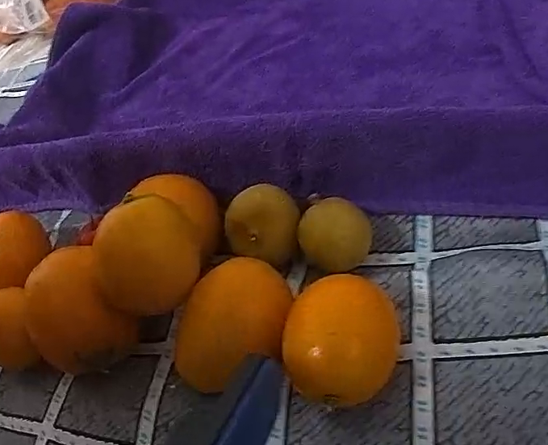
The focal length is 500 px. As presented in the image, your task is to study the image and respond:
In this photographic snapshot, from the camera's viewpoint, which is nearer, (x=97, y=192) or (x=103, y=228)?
(x=103, y=228)

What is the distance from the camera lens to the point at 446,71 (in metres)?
0.214

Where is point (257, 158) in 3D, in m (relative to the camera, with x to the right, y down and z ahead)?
(-0.006, -0.022, 0.174)

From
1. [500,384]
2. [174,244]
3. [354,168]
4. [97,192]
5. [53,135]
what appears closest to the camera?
[500,384]

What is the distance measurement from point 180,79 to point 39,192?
0.336 ft

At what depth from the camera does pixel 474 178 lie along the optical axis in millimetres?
152

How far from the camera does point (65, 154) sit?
0.205 metres

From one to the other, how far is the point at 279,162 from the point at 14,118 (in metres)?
0.174

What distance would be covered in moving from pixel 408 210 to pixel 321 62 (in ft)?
0.376

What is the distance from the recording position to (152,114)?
0.262 meters

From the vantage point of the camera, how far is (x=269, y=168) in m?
0.174

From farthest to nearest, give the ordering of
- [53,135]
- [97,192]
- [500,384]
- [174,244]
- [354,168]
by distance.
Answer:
1. [53,135]
2. [97,192]
3. [354,168]
4. [174,244]
5. [500,384]

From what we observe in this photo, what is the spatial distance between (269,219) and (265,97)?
0.097 metres

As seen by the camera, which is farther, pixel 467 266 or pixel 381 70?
pixel 381 70

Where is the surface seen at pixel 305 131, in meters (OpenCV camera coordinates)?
(0.010, -0.030, 0.163)

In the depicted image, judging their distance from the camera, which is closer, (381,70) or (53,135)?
(381,70)

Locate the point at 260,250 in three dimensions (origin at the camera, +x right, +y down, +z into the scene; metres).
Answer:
(-0.005, 0.009, 0.164)

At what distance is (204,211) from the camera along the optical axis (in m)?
0.173

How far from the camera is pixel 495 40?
21.9 cm

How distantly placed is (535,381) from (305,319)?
0.065 m

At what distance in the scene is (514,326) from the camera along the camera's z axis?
12.9 centimetres

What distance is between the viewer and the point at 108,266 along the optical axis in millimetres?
141

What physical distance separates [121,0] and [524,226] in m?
0.311
